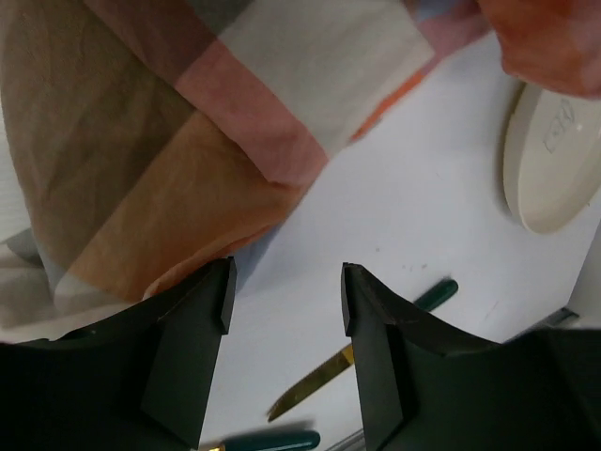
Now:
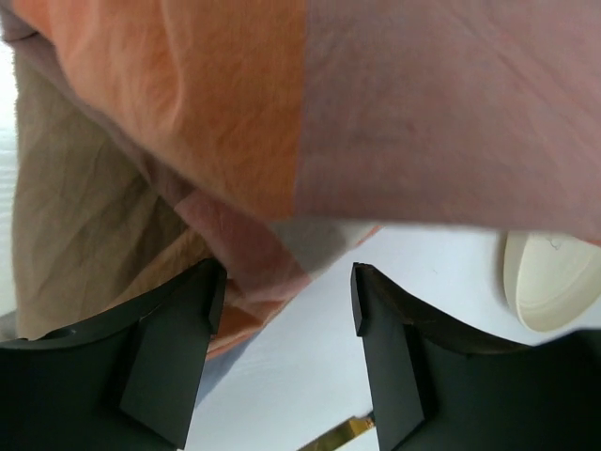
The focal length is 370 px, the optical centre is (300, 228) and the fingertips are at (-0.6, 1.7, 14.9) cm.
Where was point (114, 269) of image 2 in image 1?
[122, 161]
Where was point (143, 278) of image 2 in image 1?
[154, 170]
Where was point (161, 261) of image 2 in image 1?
[171, 151]
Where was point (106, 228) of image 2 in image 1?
[106, 118]
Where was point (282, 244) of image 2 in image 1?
[295, 117]
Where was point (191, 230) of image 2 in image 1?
[197, 113]
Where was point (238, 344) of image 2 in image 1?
[262, 235]
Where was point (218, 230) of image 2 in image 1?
[226, 107]
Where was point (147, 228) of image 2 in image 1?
[150, 116]
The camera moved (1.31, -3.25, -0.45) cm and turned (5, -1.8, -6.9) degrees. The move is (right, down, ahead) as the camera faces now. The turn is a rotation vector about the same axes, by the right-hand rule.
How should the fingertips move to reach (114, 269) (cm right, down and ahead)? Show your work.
In image 1: (122, 161)
Lens distortion: small
Corrected for the turn = (122, 161) rotated by (-5, 1.8, 6.9) degrees = (146, 175)
Shift in y = 175 - 269 = -94 px
Pixels from centre = 175 - 228 = -53 px
Depth = (focal length * move down - pixels from centre * move ahead) / shift = (370 * (-3.25) - (-53) * (-0.45)) / (-94) = (-1202.5 - 23.85) / (-94) = -1226.35 / (-94) = 13.0 cm
Right of the camera = (x - centre x) * depth / focal length = (114 - 300) * 13.0 / 370 = -6.5 cm
Down from the camera = (y - centre y) * depth / focal length = (269 - 228) * 13.0 / 370 = 1.4 cm
Offset = (right, down, depth) - fingertips = (-6.5, 1.4, 13.0) - (-0.6, 1.7, 14.9) = (-5.9, -0.3, -1.9) cm
Is that point where the fingertips would close? no
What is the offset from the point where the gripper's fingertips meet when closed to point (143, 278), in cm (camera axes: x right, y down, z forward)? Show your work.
In image 1: (154, 170)
Lens distortion: small
Corrected for the turn = (154, 170) rotated by (-5, 1.8, 6.9) degrees = (175, 187)
Shift in y = 187 - 278 = -91 px
Pixels from centre = 187 - 228 = -41 px
Depth = (focal length * move down - pixels from centre * move ahead) / shift = (370 * (-3.25) - (-41) * (-0.45)) / (-91) = (-1202.5 - 18.45) / (-91) = -1220.95 / (-91) = 13.4 cm
Right of the camera = (x - centre x) * depth / focal length = (143 - 300) * 13.4 / 370 = -5.7 cm
Down from the camera = (y - centre y) * depth / focal length = (278 - 228) * 13.4 / 370 = 1.8 cm
Offset = (right, down, depth) - fingertips = (-5.7, 1.8, 13.4) - (-0.6, 1.7, 14.9) = (-5.1, 0.1, -1.5) cm
Is that point where the fingertips would close? no
